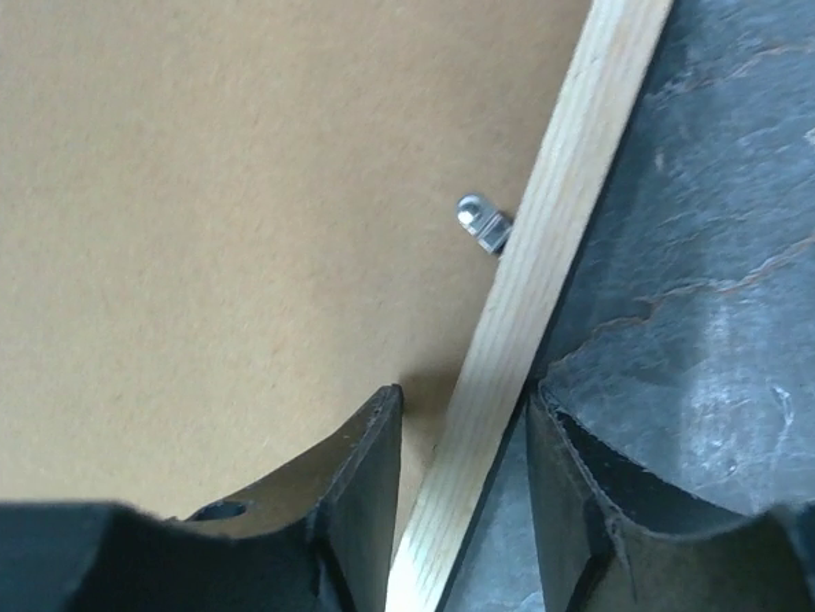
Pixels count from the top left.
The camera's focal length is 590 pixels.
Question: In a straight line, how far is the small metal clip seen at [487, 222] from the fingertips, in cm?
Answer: 4.5 centimeters

